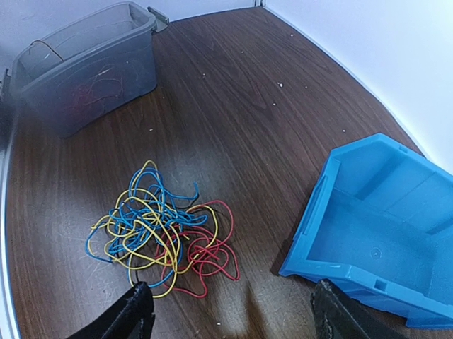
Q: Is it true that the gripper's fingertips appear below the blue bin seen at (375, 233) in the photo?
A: Yes
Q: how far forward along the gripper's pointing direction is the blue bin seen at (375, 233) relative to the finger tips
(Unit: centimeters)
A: Around 14.8 cm
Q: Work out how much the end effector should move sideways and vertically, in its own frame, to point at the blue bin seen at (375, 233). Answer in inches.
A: 7.4 in to the right, 3.9 in down
